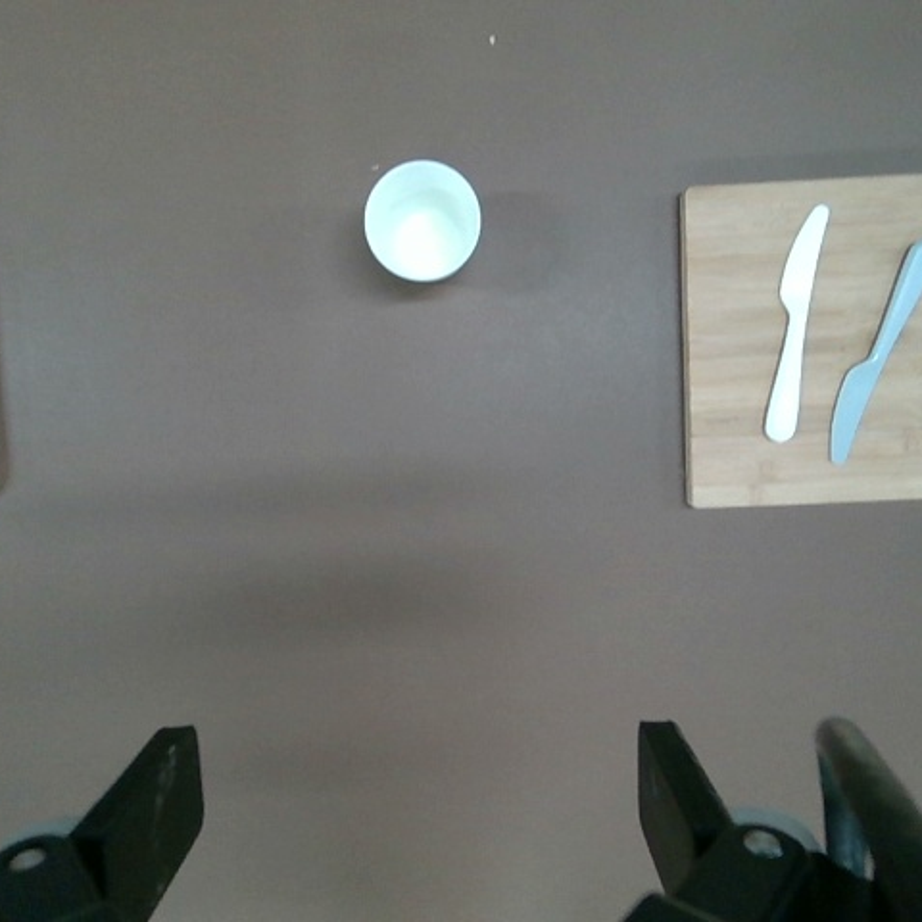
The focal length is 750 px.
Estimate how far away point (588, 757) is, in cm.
60.1
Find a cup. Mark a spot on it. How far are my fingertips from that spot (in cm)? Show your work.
Where the fingertips would meet: at (418, 734), depth ≈ 16.4 cm
Cup: at (421, 210), depth ≈ 52.8 cm
Ahead = object depth - fingertip depth = 52.8 - 16.4 = 36.4 cm
Right of the fingertips ≈ -2.2 cm
Down from the fingertips ≈ -24.0 cm
Distance = √(ahead² + right² + down²) = √(36.4² + (-2.2)² + (-24.0)²) = 43.7 cm
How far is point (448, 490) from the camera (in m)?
0.583
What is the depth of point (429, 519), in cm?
58.6
